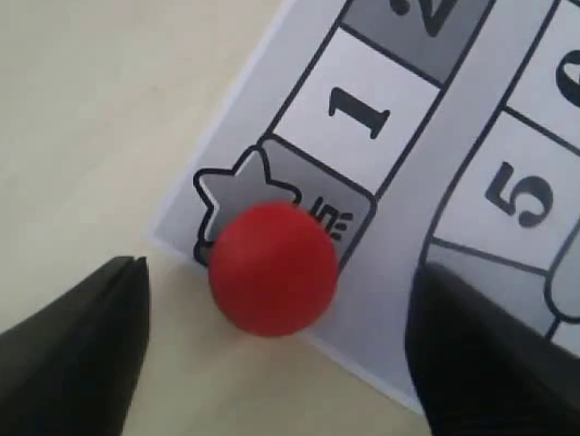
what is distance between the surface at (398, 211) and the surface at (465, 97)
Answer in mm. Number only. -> 48
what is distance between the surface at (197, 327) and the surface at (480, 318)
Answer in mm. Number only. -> 122
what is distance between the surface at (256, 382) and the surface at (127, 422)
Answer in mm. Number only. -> 47
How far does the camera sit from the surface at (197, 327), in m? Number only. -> 0.193
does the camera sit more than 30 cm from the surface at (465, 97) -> nope
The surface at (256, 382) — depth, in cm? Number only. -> 19.4
